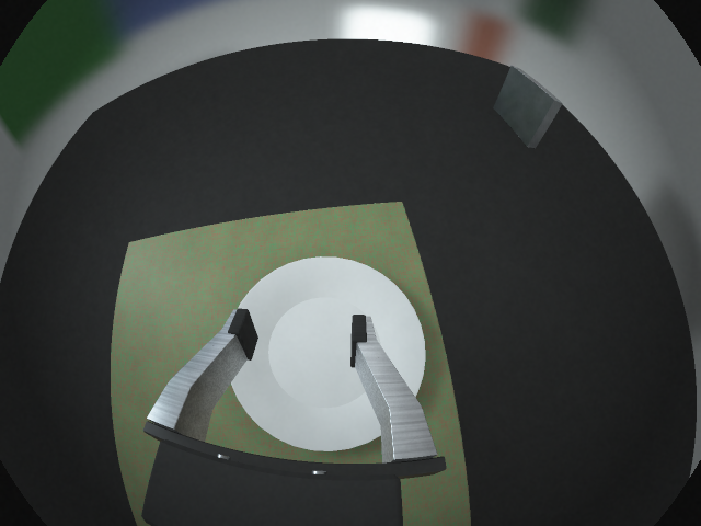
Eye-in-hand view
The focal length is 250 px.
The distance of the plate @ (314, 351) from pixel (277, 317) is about 6.5 cm.
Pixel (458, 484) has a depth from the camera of 21.6 cm.
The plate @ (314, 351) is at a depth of 29.4 cm.
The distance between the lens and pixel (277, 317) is 31.0 cm.
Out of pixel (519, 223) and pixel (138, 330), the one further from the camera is pixel (519, 223).
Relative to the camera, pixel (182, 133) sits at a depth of 161.0 cm.
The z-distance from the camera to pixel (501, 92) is 179.7 cm.
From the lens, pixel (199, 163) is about 141.4 cm away.
